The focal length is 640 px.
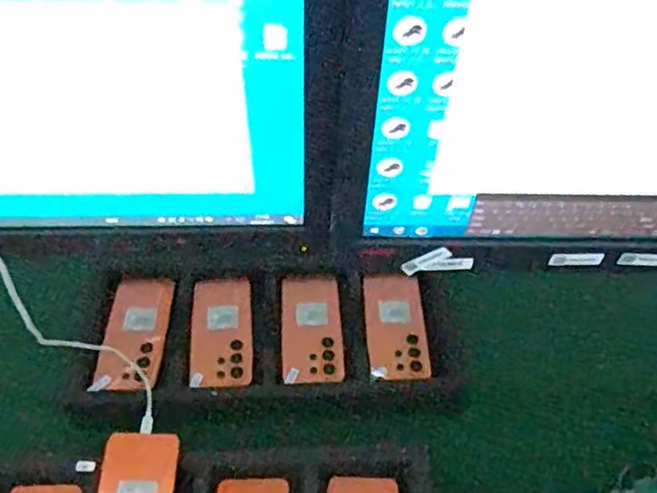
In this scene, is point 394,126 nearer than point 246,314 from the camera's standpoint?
Yes

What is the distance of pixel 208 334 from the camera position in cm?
84.7

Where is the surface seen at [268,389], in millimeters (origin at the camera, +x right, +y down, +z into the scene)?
(-75, 178, 798)

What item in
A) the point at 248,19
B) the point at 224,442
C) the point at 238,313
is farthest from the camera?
the point at 238,313

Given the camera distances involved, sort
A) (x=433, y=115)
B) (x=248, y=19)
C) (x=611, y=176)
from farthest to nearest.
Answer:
1. (x=611, y=176)
2. (x=433, y=115)
3. (x=248, y=19)

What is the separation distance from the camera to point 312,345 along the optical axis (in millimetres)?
839

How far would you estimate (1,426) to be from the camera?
74.4cm

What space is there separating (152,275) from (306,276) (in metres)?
0.21

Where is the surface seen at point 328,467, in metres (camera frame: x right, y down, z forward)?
(0.000, 0.250, 0.726)

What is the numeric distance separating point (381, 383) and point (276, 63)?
0.60m

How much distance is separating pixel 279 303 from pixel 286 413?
0.538 feet

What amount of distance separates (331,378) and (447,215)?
504 mm

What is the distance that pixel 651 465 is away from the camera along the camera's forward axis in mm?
695

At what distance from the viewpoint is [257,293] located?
2.935 ft

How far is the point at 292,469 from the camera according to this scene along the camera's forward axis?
2.374 feet

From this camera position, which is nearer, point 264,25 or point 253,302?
point 264,25

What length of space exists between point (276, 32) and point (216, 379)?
2.019ft

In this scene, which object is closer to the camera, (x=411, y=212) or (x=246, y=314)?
(x=411, y=212)

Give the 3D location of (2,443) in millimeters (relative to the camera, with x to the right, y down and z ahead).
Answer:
(-375, 227, 738)

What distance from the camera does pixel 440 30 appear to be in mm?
257

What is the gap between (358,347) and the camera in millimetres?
847

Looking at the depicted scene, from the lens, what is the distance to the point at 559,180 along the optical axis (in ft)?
1.10

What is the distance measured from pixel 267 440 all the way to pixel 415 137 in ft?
1.74
